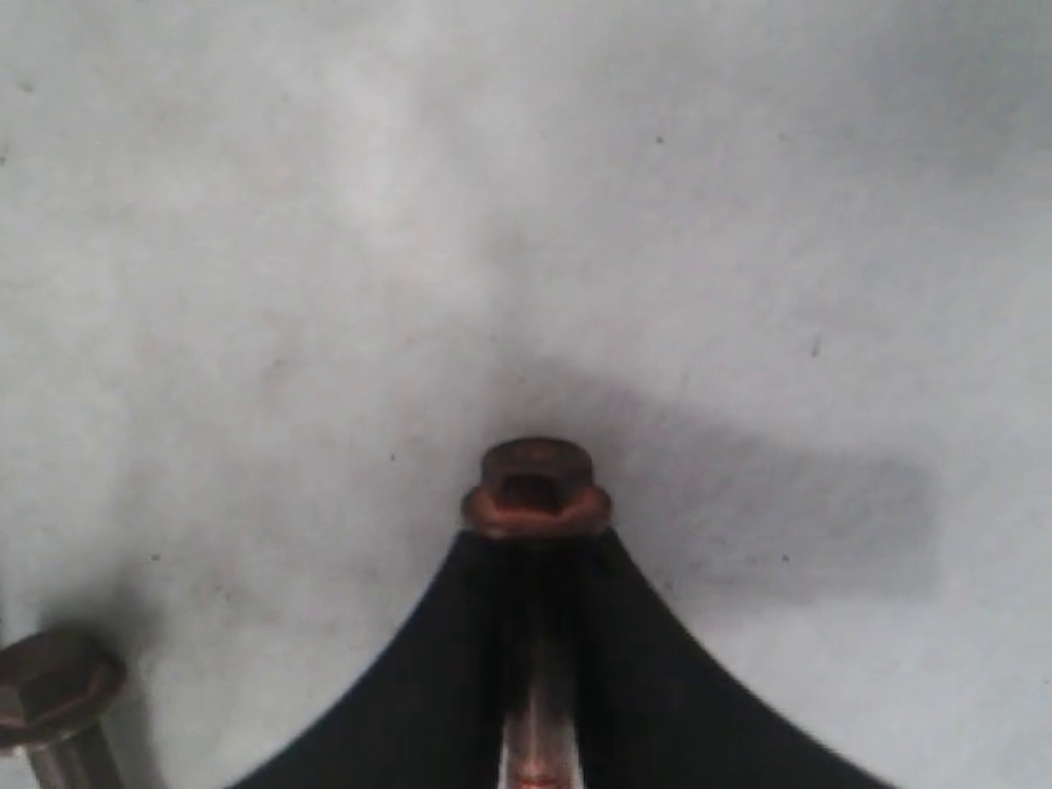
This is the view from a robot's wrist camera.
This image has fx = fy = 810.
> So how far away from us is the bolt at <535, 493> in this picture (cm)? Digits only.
10.4
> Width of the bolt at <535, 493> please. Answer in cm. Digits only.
1.6
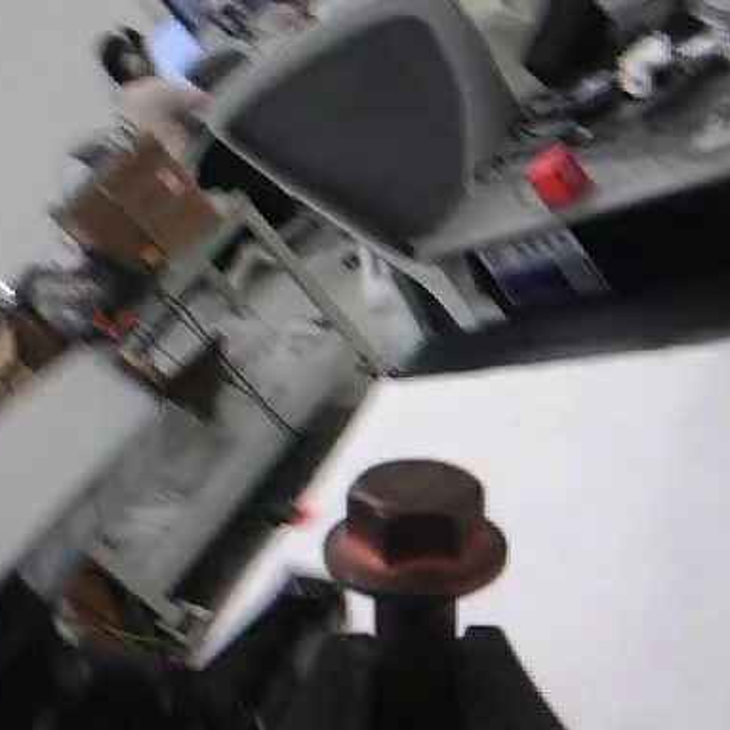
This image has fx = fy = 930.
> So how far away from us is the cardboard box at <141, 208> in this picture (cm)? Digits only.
195.2
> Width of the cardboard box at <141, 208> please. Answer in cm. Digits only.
26.5
